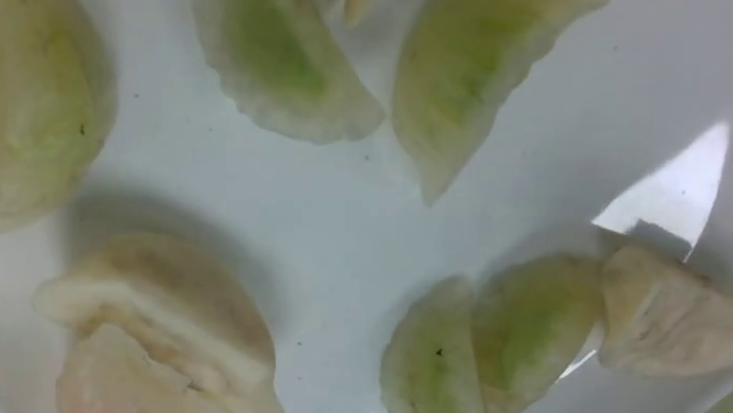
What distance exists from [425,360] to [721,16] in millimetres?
110

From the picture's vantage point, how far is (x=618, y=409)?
0.256 metres

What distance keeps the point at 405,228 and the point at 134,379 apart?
7.4cm

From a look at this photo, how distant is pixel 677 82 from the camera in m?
0.244

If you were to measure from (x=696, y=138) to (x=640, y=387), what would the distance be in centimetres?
6.5

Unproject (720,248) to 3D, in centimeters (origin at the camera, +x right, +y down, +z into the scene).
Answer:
(9.2, 1.1, 26.0)

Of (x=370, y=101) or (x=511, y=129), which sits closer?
(x=370, y=101)

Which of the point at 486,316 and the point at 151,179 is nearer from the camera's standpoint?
the point at 151,179

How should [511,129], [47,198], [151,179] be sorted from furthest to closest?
[511,129] → [151,179] → [47,198]

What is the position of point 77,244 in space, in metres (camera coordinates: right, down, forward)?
(-0.062, 0.008, 0.201)

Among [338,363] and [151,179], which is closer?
[151,179]

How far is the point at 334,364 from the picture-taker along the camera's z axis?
0.761 feet

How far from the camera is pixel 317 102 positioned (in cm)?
19.3

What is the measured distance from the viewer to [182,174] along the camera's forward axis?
0.206 meters

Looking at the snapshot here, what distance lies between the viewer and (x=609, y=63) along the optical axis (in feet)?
0.775

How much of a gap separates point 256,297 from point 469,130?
6.2 cm

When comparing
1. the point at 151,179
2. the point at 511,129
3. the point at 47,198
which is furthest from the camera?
the point at 511,129

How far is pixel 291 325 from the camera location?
0.225m

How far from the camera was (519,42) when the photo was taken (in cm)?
20.1

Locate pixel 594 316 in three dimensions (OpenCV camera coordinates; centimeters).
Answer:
(5.5, 2.7, 23.4)

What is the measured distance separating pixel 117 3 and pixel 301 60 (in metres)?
0.039

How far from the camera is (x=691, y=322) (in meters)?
0.238

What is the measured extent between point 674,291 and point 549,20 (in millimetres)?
73
